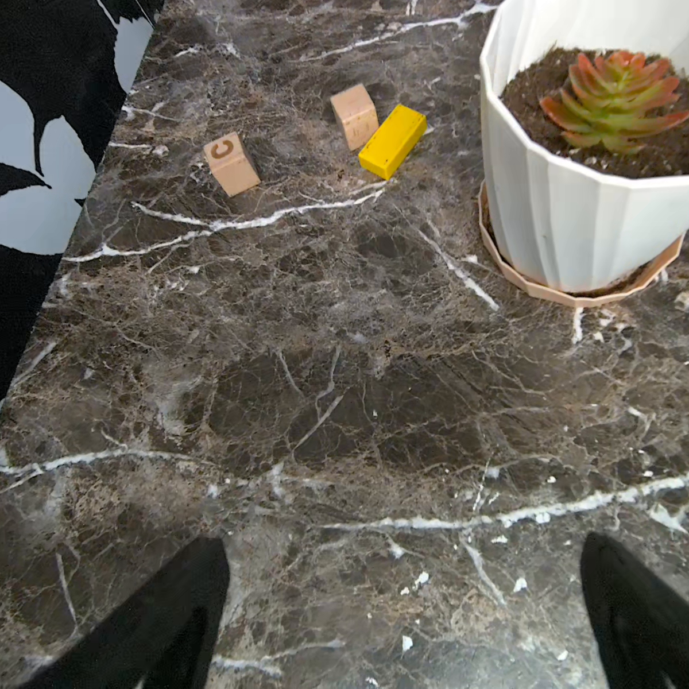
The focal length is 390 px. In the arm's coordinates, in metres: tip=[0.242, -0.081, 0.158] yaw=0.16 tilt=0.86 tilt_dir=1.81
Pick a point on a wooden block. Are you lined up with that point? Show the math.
Wooden block: at (356, 113)
Where the gripper would land if lowered vertically: (424, 523)
Offset right in the image ≈ -0.046 m
Offset up in the image ≈ 0.278 m
Image right, in the arm's axes = (cos(yaw), sin(yaw)) = (cos(0.16), sin(0.16)) = (0.987, 0.159)
Image up, in the arm's axes = (-sin(yaw), cos(yaw)) = (-0.159, 0.987)
Move = offset right × image right + offset up × image up = -0.046 × (0.987, 0.159) + 0.278 × (-0.159, 0.987) = (-0.090, 0.267) m
Target = tip + move = (0.242, -0.081) + (-0.090, 0.267) = (0.152, 0.186) m
Distance to move = √((-0.090)² + 0.267²) = 0.282 m
Lined up (within 0.02 m)? 0.282 ≥ 0.02, so no
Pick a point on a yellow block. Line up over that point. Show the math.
Yellow block: at (390, 144)
Where the gripper would land if lowered vertically: (424, 523)
Offset right in the image ≈ -0.020 m
Offset up in the image ≈ 0.258 m
Image right, in the arm's axes = (cos(yaw), sin(yaw)) = (cos(0.16), sin(0.16)) = (0.987, 0.159)
Image up, in the arm's axes = (-sin(yaw), cos(yaw)) = (-0.159, 0.987)
Move = offset right × image right + offset up × image up = -0.020 × (0.987, 0.159) + 0.258 × (-0.159, 0.987) = (-0.061, 0.251) m
Target = tip + move = (0.242, -0.081) + (-0.061, 0.251) = (0.181, 0.170) m
Distance to move = √((-0.061)² + 0.251²) = 0.258 m
Already lined up (within 0.02 m)? 0.258 ≥ 0.02, so no
